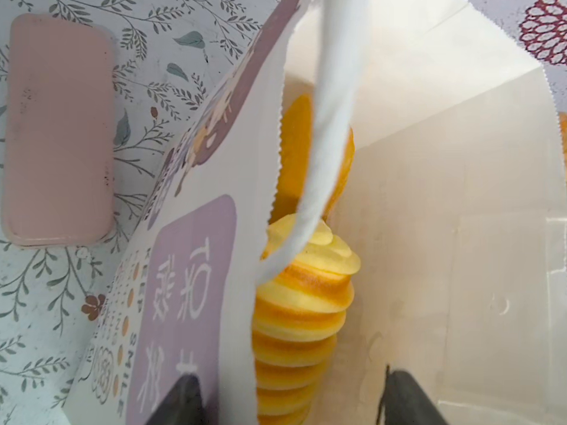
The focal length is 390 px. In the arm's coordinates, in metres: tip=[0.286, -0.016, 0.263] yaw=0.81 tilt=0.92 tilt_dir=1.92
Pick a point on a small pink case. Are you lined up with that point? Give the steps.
Small pink case: pixel (62, 55)
Where the gripper would land if it went straight down: (121, 342)
Gap right in the image ≈ -0.072 m
Gap up in the image ≈ 0.196 m
Image right, in the arm's axes = (cos(yaw), sin(yaw)) = (cos(0.81), sin(0.81)) = (0.689, 0.724)
Image up, in the arm's axes = (-sin(yaw), cos(yaw)) = (-0.724, 0.689)
Move = gap right × image right + gap up × image up = -0.072 × (0.689, 0.724) + 0.196 × (-0.724, 0.689) = (-0.192, 0.083) m
New position = tip + move = (0.286, -0.016) + (-0.192, 0.083) = (0.094, 0.067) m
Length of the move = √((-0.192)² + 0.083²) = 0.209 m
Lined up (within 0.02 m)? 0.209 ≥ 0.02, so no
